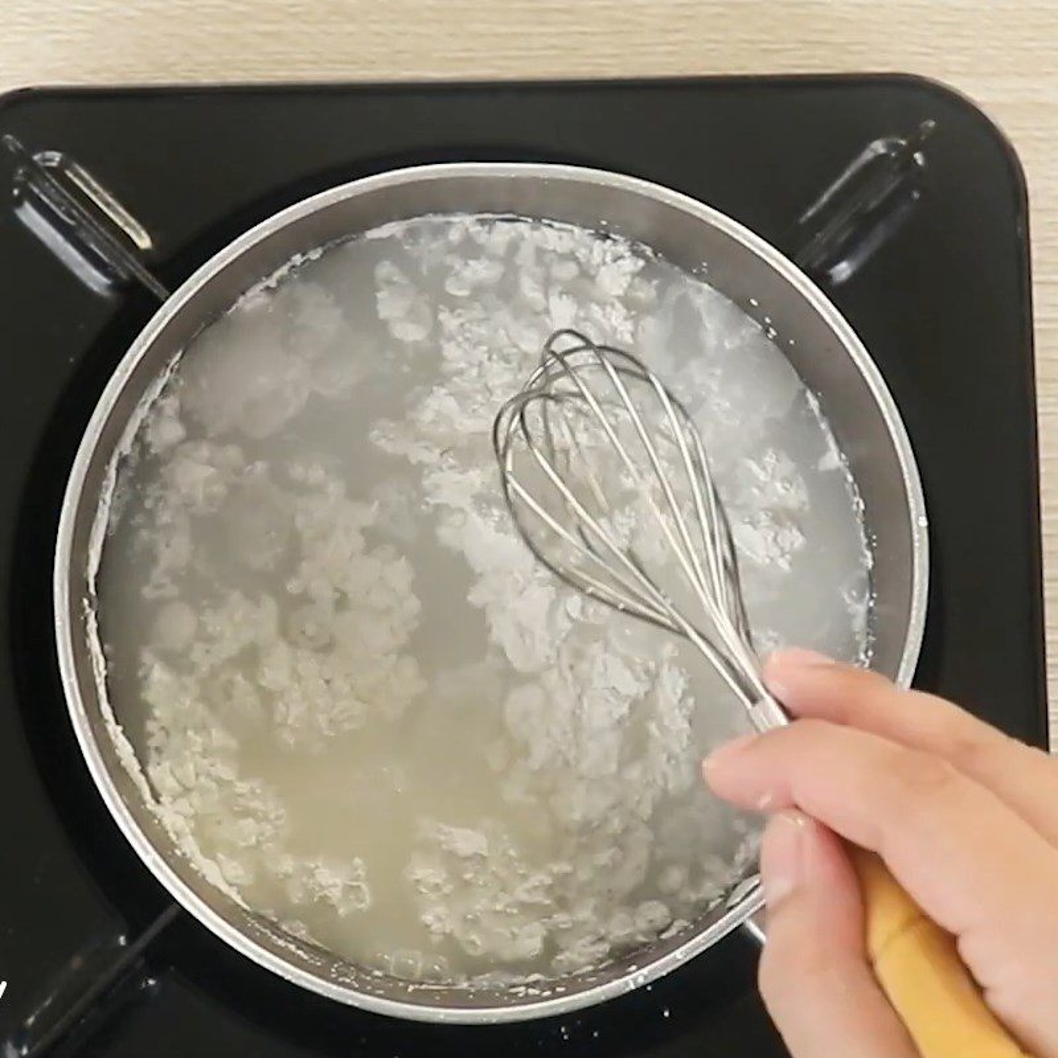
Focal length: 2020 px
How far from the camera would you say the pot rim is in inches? 16.1
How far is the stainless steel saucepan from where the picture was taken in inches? 17.0
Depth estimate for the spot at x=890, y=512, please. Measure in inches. 16.7
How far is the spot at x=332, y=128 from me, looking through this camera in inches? 17.1
